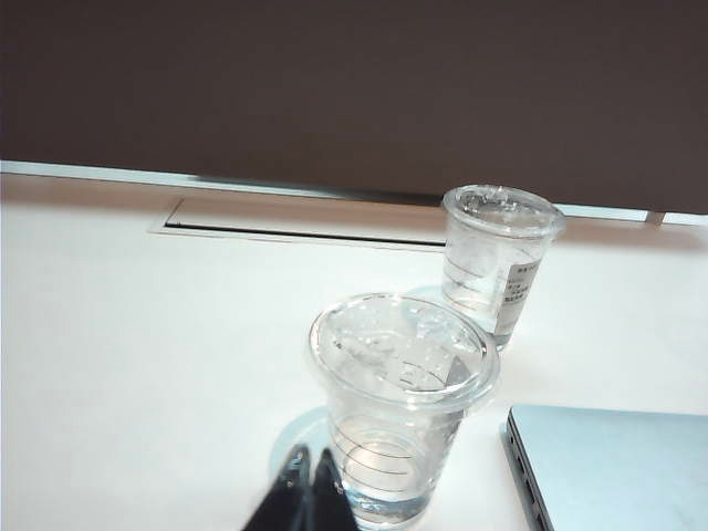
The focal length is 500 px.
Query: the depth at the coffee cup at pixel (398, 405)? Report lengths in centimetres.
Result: 21.8
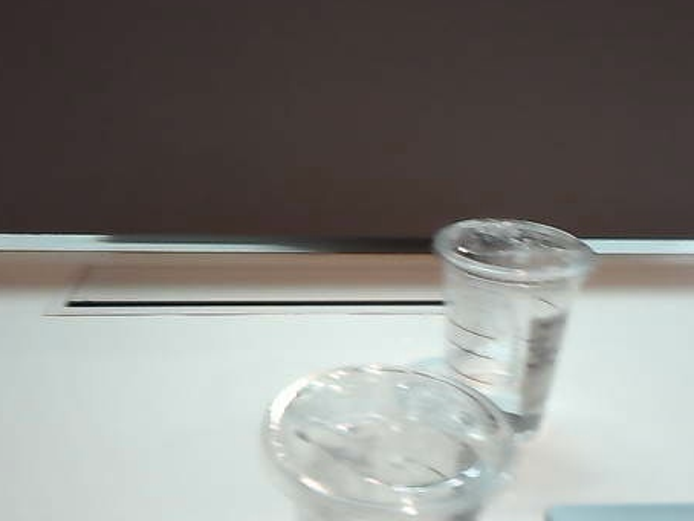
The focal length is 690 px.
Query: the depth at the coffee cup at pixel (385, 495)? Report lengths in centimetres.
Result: 22.8
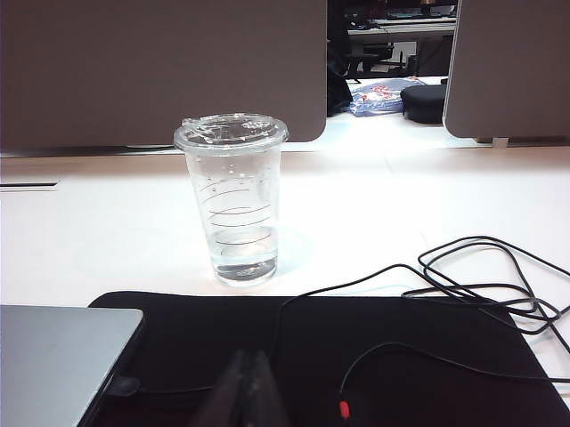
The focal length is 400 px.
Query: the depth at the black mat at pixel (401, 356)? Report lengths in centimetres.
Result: 29.6
